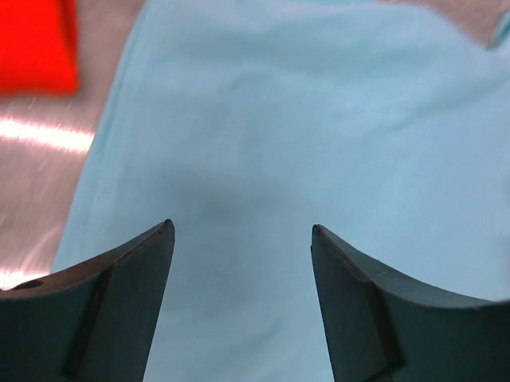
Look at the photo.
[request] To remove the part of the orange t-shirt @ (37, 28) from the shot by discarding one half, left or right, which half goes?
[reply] Left.
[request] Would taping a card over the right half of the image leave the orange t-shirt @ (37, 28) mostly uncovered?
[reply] Yes.
